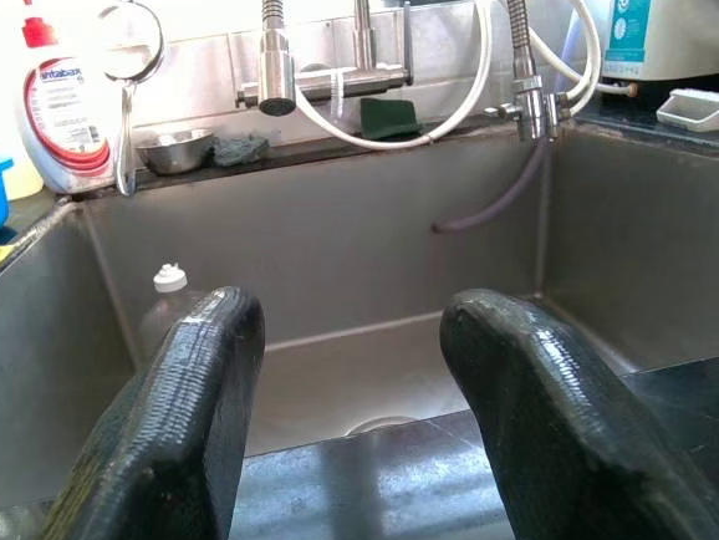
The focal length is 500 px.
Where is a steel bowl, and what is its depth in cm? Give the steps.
Position in the image: (167, 152)
Opposite edges: (140, 157), (211, 148)
Size in the image = √((211 - 140)² + (157 - 148)²) = 72 px
True size ≈ 7.1 cm
Depth = focal length × true size / size in the image = 500 × 7.1 / 72 = 49.3 cm
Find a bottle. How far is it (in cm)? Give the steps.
Position in the image: (60, 108)
Opposite edges: (50, 25), (70, 192)
Size in the image = √((70 - 50)² + (192 - 25)²) = 168 px
True size ≈ 15.1 cm
Depth = focal length × true size / size in the image = 500 × 15.1 / 168 = 44.9 cm
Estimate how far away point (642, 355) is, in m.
0.468
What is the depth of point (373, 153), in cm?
52.9
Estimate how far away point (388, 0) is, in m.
0.522
